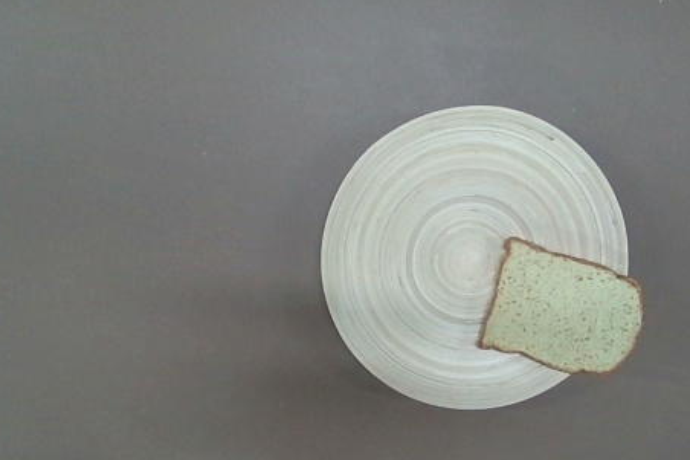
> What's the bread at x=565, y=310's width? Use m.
0.138 m
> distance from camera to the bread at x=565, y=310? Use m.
0.567 m
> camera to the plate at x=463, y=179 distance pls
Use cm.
58.1 cm
